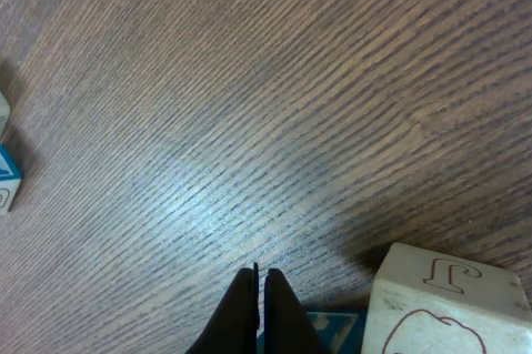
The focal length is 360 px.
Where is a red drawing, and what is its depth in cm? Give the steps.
Pixel: (425, 331)
Edge pixels: (391, 331), (475, 331)
Span in the image = 475 - 391 = 84 px
True span: about 1.6 cm
Depth = focal length * true span / span in the image = 360 * 1.6 / 84 = 6.9 cm
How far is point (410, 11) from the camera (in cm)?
9.8
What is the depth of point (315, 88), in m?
0.113
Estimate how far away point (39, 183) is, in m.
0.191
